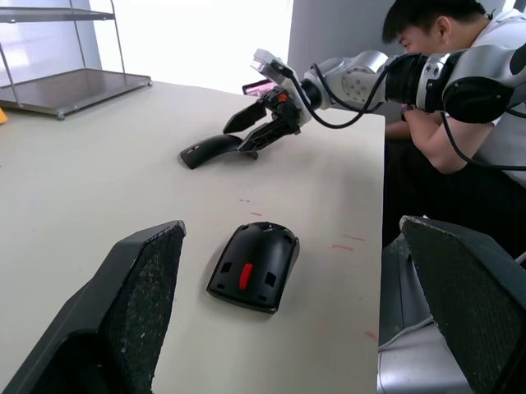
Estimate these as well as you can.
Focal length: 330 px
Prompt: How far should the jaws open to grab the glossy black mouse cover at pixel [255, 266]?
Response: approx. 5.7 centimeters

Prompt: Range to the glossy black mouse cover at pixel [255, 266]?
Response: approx. 25.0 centimeters

